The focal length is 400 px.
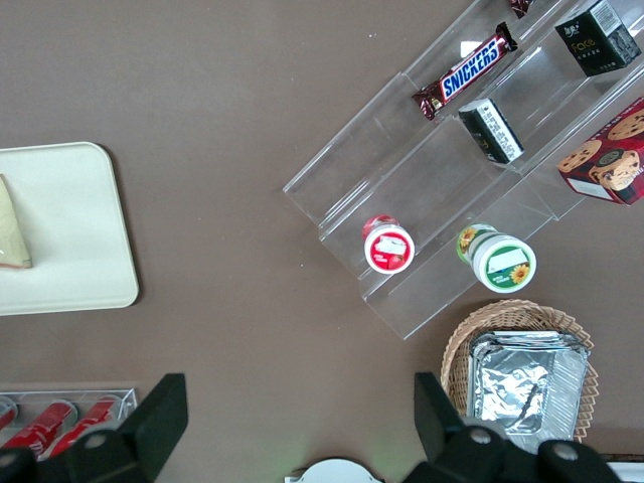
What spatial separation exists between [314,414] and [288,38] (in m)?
0.581

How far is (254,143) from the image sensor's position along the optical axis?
0.563 meters

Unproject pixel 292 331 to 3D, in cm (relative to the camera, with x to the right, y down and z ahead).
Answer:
(-5.7, 14.9, 63.9)

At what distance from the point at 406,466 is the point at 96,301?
0.607m

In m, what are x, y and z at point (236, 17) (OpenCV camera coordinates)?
(-0.118, -0.287, 0.521)

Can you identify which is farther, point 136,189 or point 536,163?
point 136,189

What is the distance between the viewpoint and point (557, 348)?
564mm

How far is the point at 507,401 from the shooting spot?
598 mm

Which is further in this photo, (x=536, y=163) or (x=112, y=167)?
(x=112, y=167)

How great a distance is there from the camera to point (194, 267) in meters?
0.614

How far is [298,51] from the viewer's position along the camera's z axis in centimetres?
53.0

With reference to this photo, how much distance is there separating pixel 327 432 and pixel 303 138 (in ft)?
1.609

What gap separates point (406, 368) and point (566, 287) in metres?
0.276

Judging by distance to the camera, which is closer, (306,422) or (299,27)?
(299,27)

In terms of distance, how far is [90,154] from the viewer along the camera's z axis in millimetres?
571

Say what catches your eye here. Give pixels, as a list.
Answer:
- sandwich (13,235)
- tray (59,231)

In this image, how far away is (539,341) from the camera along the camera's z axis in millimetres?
570

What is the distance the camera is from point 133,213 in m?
0.596
